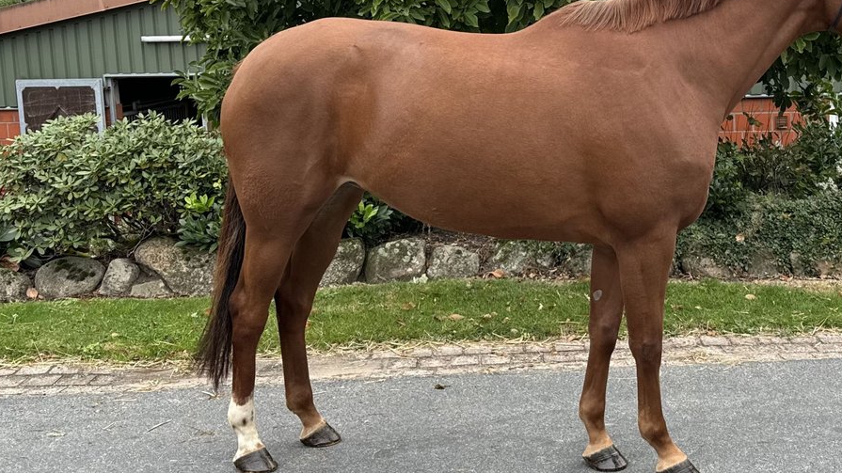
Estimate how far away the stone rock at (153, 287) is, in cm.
628.5
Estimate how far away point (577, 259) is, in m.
6.445
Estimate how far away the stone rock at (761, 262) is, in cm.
645.3
